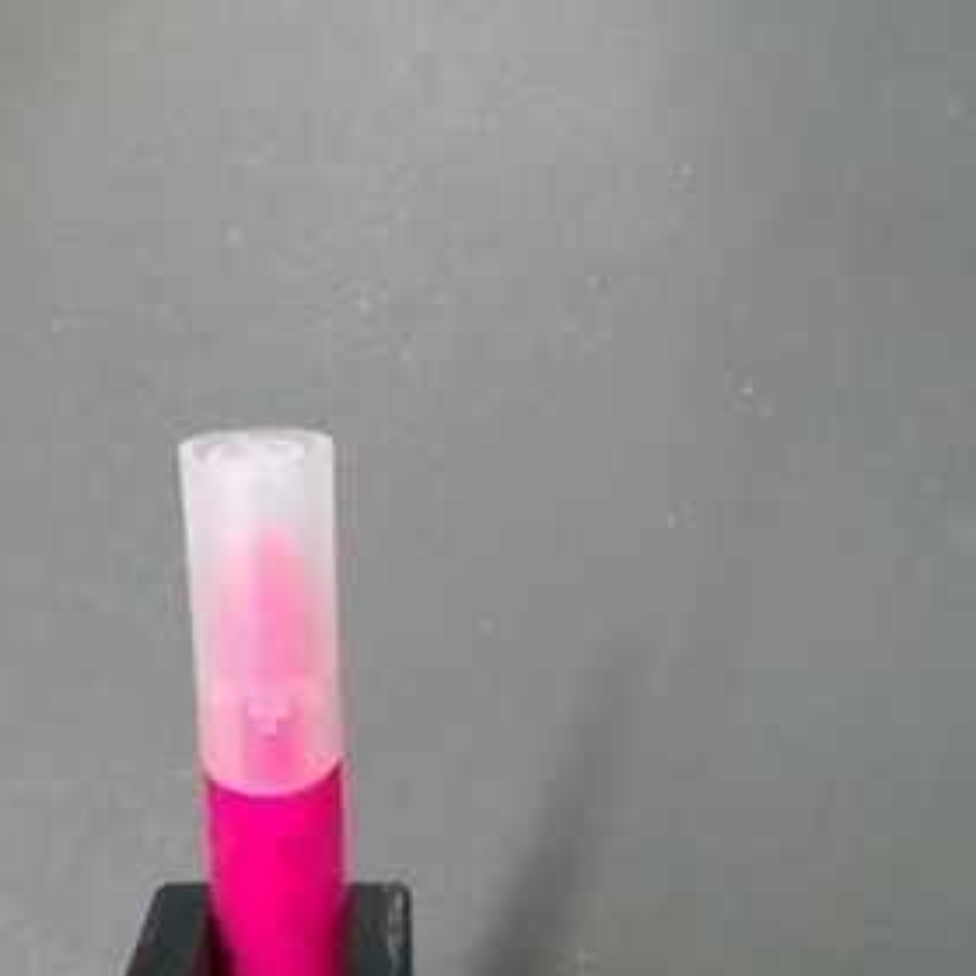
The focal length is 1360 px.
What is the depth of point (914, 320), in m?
0.405
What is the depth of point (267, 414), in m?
0.375
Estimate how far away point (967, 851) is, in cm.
33.2
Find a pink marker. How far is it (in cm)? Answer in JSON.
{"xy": [257, 484], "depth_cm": 13.7}
